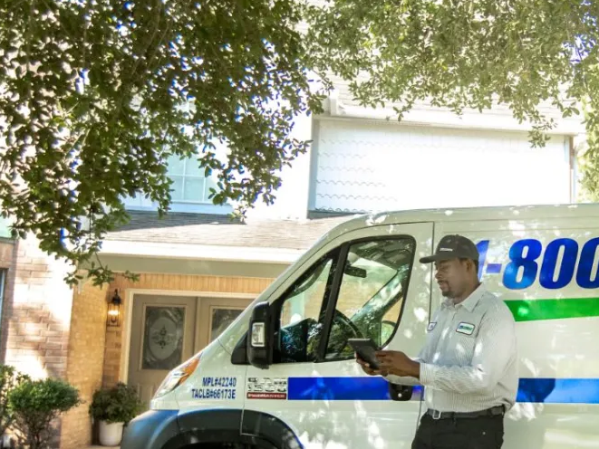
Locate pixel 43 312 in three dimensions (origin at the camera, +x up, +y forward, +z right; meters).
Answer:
(-1.25, 13.32, -3.52)

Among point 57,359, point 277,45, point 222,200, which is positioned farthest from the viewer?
point 57,359

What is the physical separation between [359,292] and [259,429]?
1.06 m

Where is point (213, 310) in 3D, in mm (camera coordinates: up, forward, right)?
(-1442, 15435, -1393)

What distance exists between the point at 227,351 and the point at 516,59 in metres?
6.25

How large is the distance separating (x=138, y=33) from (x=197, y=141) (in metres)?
2.11

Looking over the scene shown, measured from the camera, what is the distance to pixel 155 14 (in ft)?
21.0

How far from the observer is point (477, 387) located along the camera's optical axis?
4257mm

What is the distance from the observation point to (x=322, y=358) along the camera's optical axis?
5726mm

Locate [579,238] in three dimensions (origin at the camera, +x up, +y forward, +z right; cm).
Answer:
(-8, 523, 165)

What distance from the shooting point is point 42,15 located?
21.7 feet

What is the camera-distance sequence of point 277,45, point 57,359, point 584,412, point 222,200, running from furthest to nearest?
point 57,359 > point 222,200 > point 277,45 > point 584,412

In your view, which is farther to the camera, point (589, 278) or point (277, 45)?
point (277, 45)

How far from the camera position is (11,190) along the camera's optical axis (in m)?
7.69

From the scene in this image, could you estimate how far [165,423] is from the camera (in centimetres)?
604

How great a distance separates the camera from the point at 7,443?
12.7 meters

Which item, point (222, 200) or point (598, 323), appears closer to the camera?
point (598, 323)

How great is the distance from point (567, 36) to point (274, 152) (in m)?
4.21

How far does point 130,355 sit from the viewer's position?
15411mm

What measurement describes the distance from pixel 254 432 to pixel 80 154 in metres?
2.58

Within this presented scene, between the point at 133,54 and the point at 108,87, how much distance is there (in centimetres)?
35

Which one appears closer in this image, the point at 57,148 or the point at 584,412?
the point at 584,412

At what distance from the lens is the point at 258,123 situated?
7.97m
